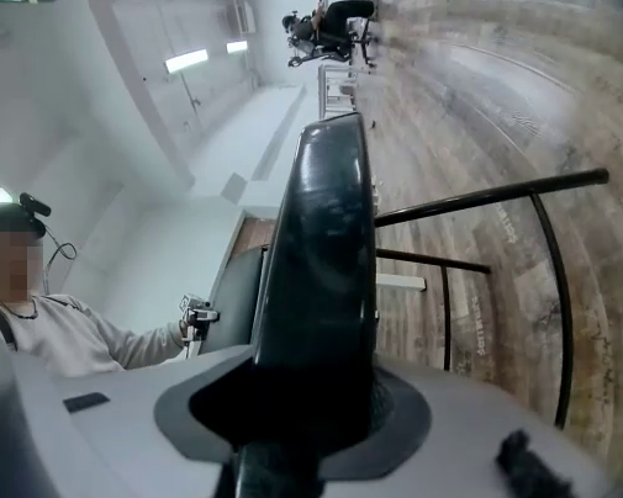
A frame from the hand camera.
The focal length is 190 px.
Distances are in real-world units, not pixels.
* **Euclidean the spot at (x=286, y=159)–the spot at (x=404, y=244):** 2.26 m.
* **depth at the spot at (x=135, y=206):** 1.93 m.
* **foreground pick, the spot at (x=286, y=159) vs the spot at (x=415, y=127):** The spot at (x=415, y=127).
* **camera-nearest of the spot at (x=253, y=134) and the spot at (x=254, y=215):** The spot at (x=254, y=215).
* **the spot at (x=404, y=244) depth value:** 1.11 m.
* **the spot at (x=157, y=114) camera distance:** 1.22 m.
